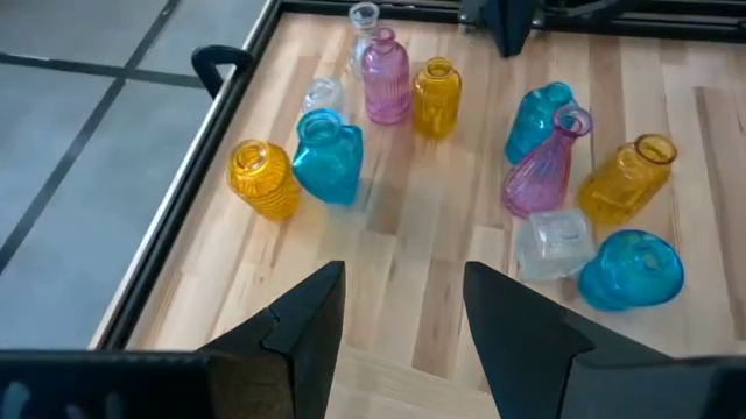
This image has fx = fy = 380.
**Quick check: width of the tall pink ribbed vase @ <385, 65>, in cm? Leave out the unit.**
5.7

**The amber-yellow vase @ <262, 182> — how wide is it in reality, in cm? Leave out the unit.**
6.8

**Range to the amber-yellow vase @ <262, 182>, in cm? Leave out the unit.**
41.0

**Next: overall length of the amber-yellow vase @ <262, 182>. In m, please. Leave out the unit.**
0.105

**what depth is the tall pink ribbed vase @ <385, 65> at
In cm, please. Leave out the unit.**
45.7

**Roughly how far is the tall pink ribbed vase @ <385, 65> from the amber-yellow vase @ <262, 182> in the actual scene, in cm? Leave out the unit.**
20.3

